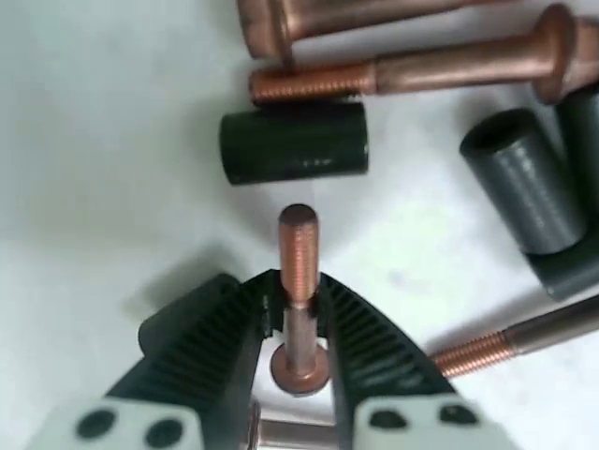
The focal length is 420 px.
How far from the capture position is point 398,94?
9.7cm

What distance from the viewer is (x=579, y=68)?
0.281ft

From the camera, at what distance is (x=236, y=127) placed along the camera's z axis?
0.322ft

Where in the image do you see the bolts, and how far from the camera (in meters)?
(449,66), 0.091 meters

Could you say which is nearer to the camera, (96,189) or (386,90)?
(386,90)

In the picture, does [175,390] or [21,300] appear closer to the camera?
[175,390]

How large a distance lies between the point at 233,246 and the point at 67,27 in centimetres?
6.8

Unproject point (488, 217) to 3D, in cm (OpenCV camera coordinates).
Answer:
(5.0, -0.2, 11.6)

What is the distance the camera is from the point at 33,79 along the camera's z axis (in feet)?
0.339

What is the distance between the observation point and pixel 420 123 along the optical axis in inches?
4.10

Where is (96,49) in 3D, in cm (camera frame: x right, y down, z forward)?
(-4.9, -4.1, 9.9)

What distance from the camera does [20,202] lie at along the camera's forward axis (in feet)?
0.401

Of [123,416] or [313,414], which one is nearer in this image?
[123,416]

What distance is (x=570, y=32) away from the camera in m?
0.083

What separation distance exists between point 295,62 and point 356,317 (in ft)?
0.208

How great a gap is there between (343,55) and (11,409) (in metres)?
0.194

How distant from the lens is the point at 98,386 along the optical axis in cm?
16.5

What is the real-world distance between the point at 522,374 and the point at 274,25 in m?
0.136
